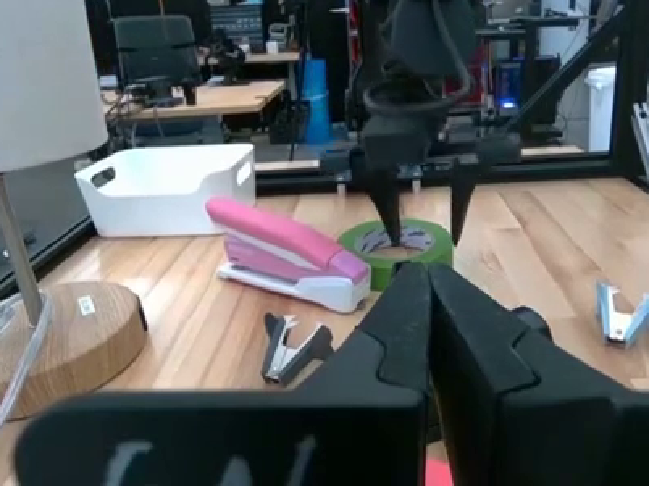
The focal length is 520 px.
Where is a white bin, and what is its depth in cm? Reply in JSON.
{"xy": [154, 210], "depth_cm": 61.4}
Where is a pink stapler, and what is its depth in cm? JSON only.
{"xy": [289, 260], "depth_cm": 47.3}
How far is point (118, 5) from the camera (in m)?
4.994
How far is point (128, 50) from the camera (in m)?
3.433
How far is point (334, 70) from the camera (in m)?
4.804
